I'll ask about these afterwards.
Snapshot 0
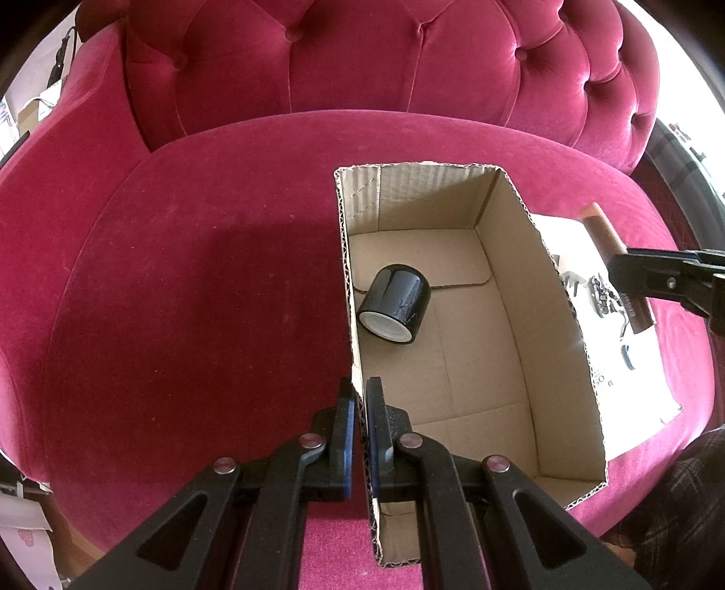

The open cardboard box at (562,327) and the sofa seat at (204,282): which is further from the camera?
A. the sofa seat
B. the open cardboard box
A. the sofa seat

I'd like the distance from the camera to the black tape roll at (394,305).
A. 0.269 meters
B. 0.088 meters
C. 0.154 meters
C. 0.154 meters

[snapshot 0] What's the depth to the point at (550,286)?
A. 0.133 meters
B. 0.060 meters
A. 0.133 meters

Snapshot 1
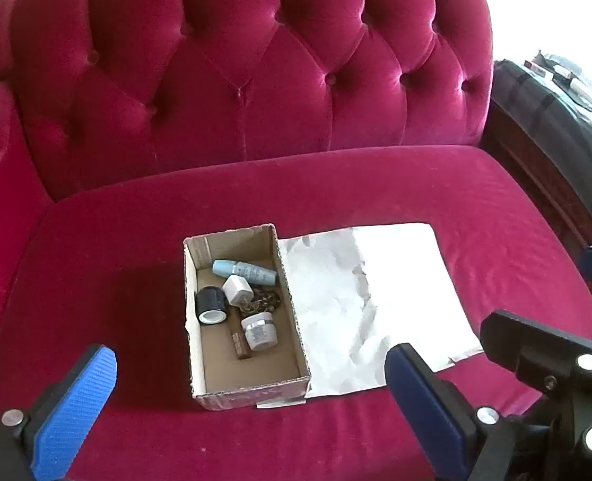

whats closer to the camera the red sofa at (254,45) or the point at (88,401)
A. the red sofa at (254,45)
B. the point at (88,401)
B. the point at (88,401)

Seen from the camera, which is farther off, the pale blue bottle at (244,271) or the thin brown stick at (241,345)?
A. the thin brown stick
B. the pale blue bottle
B. the pale blue bottle

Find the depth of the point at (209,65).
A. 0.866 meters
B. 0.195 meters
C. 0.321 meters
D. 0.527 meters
D. 0.527 meters

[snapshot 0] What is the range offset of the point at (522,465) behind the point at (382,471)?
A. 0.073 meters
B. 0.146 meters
A. 0.073 meters

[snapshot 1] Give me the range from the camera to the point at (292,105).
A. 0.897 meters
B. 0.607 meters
B. 0.607 meters

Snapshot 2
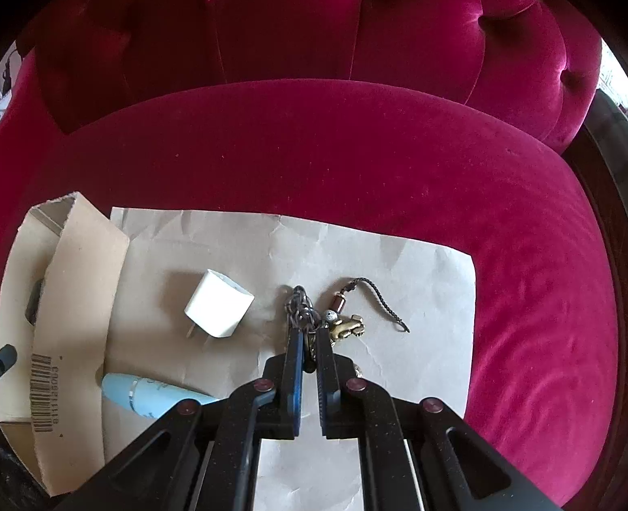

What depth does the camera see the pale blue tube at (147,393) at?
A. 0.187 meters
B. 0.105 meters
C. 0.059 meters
B. 0.105 meters

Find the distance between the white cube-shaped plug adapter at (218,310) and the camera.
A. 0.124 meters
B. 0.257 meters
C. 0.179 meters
A. 0.124 meters

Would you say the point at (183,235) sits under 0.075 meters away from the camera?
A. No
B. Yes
A. No

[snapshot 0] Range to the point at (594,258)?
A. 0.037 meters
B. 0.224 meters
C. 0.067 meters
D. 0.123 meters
B. 0.224 meters

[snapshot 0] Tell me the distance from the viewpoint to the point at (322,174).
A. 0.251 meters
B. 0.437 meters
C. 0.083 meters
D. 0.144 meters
A. 0.251 meters

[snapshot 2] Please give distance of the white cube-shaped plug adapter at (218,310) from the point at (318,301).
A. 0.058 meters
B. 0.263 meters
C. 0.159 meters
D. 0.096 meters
A. 0.058 meters

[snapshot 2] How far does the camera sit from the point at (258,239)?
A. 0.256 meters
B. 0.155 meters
B. 0.155 meters

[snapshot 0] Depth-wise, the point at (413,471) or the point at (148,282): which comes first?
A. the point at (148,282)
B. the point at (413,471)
B. the point at (413,471)

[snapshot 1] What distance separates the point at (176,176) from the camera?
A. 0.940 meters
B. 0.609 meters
B. 0.609 meters

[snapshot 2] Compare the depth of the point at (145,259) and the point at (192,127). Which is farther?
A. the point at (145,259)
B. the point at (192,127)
B. the point at (192,127)

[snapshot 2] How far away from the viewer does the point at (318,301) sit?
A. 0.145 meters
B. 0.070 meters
A. 0.145 meters

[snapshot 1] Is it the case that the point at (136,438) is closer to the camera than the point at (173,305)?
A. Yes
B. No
A. Yes

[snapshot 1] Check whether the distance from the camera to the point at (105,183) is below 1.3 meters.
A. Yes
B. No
A. Yes

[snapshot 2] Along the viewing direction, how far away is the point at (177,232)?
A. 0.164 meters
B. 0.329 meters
A. 0.164 meters

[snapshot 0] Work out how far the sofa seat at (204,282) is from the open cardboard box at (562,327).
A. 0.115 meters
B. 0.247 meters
B. 0.247 meters

